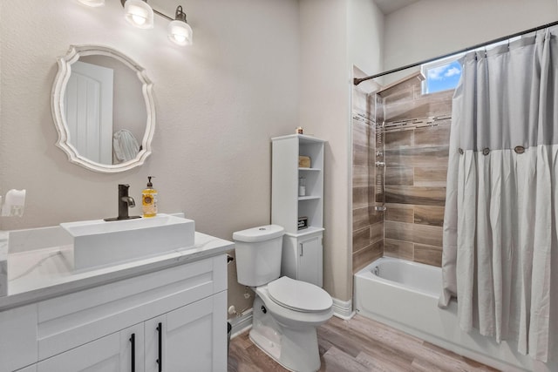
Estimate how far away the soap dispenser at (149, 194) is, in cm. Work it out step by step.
Edges: (149, 175), (149, 217)
Actual span: about 22.7 cm
Span in the image = 217 - 175 = 42 px
Focal length: about 250 px
Distance = focal length * actual span / span in the image = 250 * 22.7 / 42 = 135.1 cm
